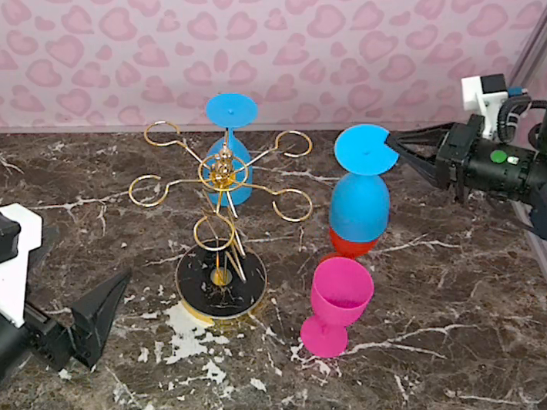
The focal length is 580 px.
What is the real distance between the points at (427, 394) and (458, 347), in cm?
10.1
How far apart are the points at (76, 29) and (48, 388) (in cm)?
63.4
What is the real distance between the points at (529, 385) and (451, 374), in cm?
11.6
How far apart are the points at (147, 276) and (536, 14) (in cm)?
85.8
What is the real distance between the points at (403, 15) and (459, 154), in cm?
55.0
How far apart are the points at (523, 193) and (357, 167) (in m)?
0.175
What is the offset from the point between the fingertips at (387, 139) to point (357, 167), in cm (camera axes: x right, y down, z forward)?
-3.9, 3.5, -0.9
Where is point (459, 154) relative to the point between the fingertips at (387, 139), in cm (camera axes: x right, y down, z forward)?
4.2, 2.3, -9.7
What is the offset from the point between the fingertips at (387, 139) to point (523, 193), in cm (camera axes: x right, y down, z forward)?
10.6, 6.3, -10.3
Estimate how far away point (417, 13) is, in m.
1.067
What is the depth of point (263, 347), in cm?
92.0
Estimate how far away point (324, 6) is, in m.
1.050
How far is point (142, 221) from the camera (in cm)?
108.5
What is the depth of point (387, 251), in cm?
103.3
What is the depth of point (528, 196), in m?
0.597
